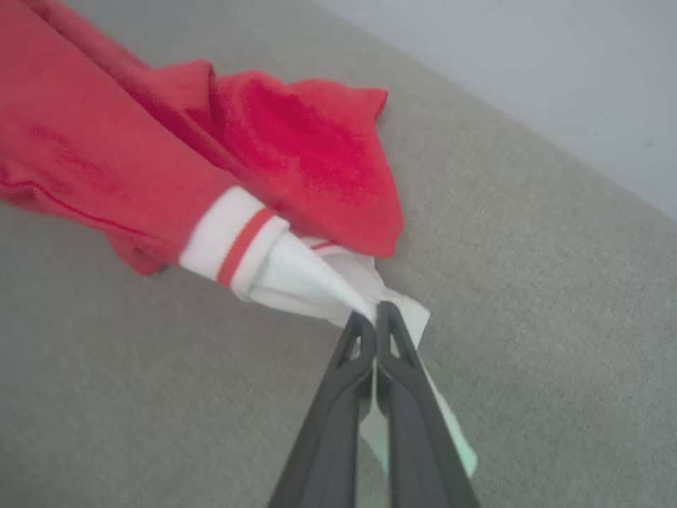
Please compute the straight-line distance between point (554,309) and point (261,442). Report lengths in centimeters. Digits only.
19.7
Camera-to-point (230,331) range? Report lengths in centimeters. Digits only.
21.0
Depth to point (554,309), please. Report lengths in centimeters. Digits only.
21.9
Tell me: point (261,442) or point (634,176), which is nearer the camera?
point (261,442)
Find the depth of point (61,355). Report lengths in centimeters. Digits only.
21.0
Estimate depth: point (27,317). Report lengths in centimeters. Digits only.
21.8
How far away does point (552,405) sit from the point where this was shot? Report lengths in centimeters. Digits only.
19.6
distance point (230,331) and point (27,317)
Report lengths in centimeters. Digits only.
12.4
